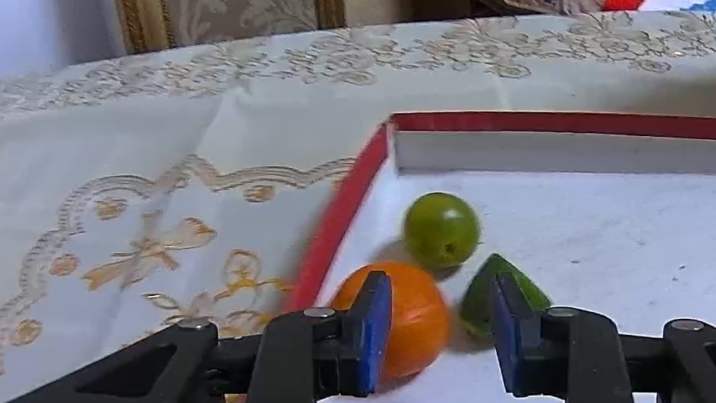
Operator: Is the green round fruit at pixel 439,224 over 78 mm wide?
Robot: no
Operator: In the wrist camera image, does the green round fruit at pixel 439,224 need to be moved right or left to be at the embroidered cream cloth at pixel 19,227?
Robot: left
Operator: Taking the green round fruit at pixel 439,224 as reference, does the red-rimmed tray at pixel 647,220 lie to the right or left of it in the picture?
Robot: right
